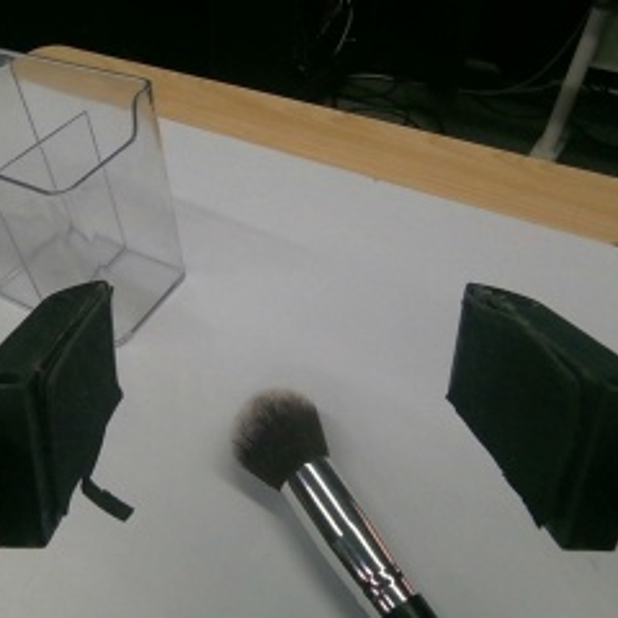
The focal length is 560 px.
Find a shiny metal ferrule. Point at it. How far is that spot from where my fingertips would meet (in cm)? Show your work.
Where the fingertips would meet: pixel (285, 341), depth ≈ 11.2 cm
Shiny metal ferrule: pixel (330, 516), depth ≈ 17.7 cm
Forward = object depth - fingertip depth = 17.7 - 11.2 = 6.5 cm
Right of the fingertips ≈ 2.0 cm
Down from the fingertips ≈ 5.9 cm
Total distance = √(forward² + right² + down²) = √(6.5² + 2.0² + 5.9²) = 9.0 cm
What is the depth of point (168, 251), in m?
0.263
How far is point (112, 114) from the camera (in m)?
0.235
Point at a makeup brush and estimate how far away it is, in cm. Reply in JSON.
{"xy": [281, 449], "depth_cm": 19.1}
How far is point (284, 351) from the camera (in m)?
0.248
